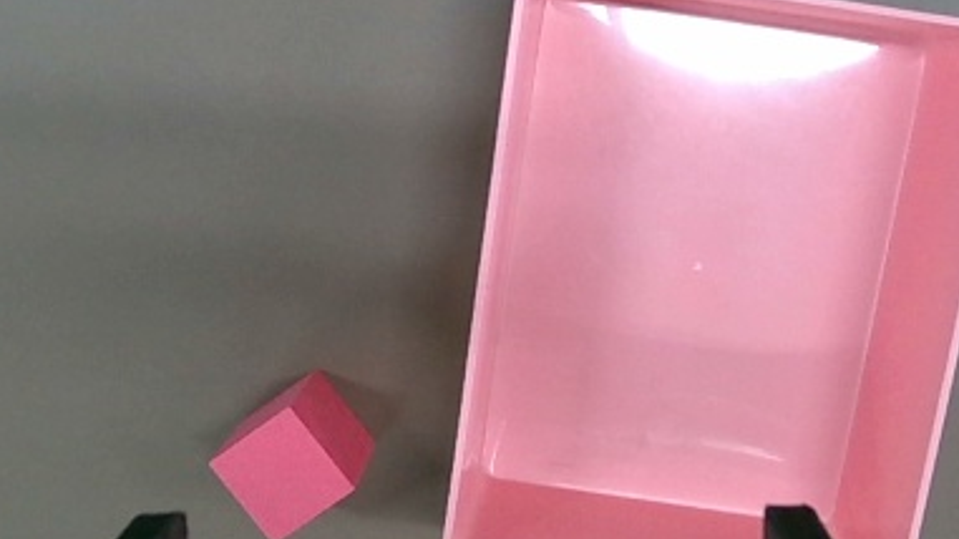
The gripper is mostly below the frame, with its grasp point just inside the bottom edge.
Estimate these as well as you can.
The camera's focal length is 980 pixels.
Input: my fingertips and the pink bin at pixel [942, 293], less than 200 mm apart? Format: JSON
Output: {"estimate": false}
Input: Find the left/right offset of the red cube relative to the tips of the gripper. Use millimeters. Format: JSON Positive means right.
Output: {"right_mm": -124}
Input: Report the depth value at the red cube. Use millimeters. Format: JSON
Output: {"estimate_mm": 538}
